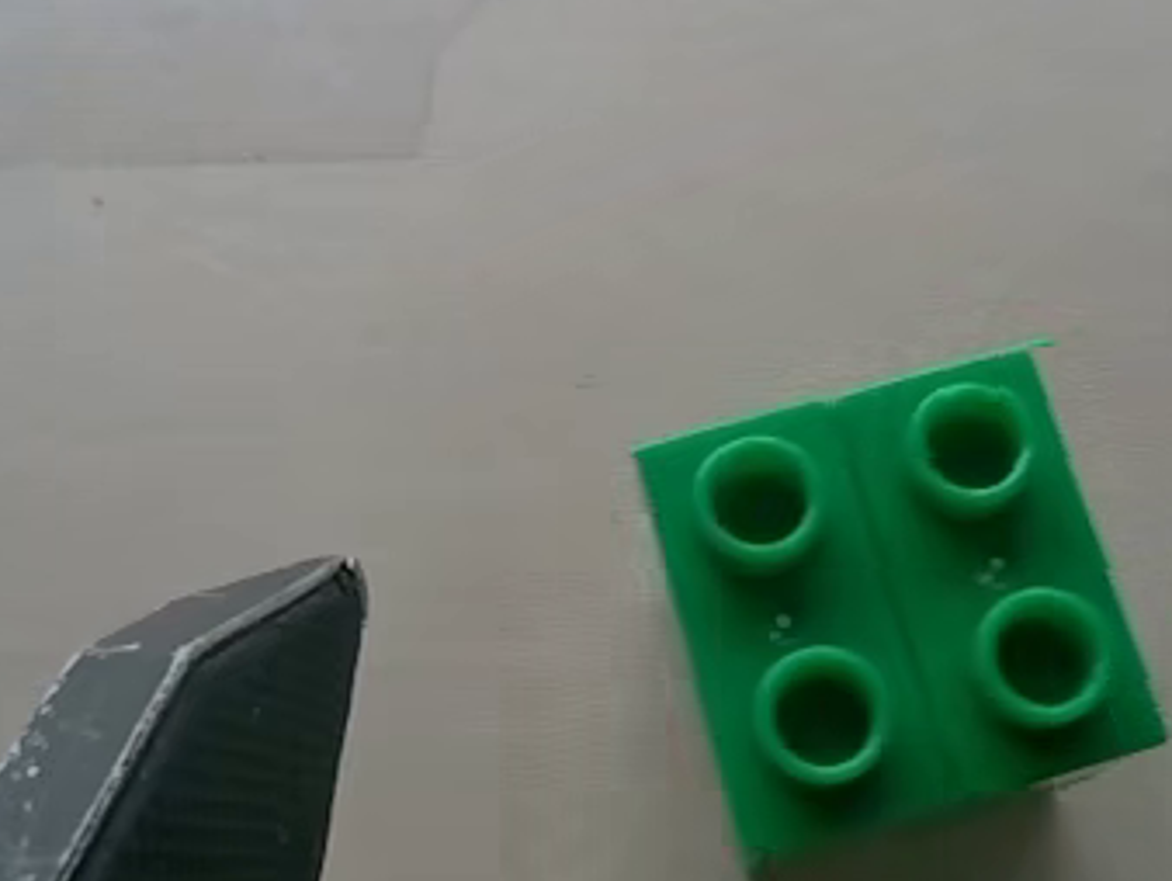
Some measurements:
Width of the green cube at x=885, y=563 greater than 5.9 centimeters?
Nope.
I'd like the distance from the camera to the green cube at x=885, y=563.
Measured from the camera, the green cube at x=885, y=563 is 10.7 centimeters away.
